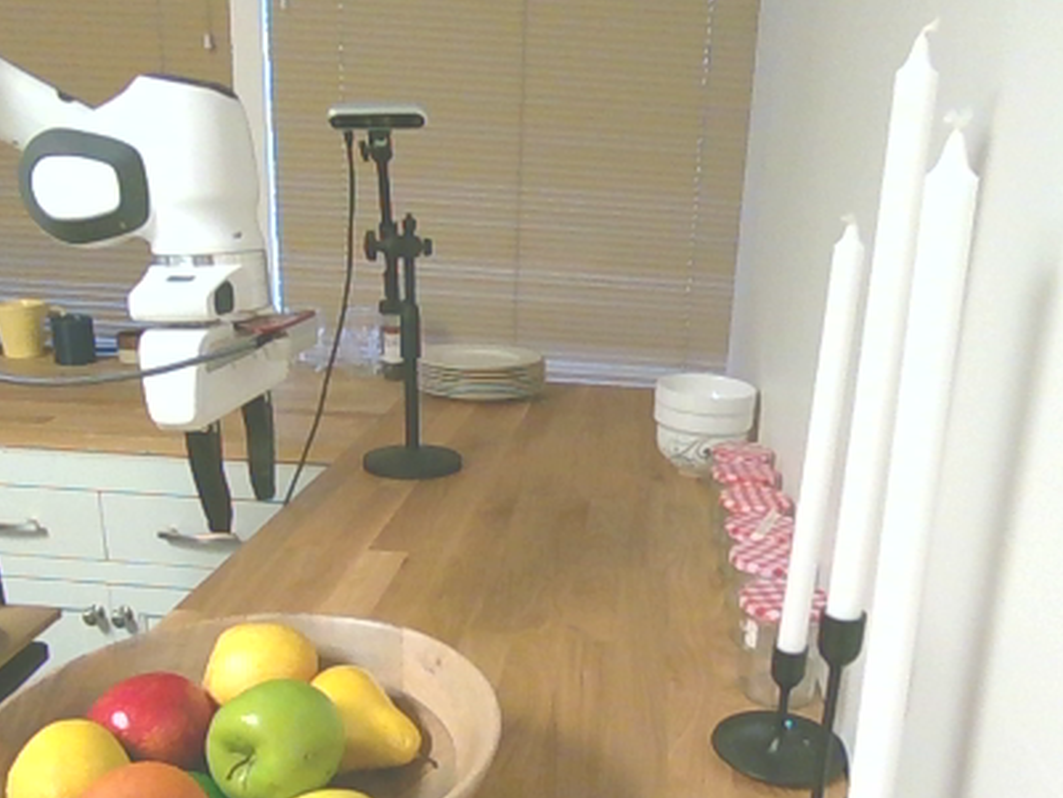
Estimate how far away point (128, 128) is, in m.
0.77
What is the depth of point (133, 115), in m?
0.76
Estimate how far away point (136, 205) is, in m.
0.77
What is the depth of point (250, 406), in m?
0.91
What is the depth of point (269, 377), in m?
0.90
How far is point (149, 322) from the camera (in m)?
0.76
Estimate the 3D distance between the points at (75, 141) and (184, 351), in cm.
17.3
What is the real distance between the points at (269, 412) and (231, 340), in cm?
9.9
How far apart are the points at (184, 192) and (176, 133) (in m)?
0.04
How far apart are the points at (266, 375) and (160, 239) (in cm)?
14.5
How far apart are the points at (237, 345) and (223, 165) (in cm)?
14.1
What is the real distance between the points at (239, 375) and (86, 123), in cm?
21.2
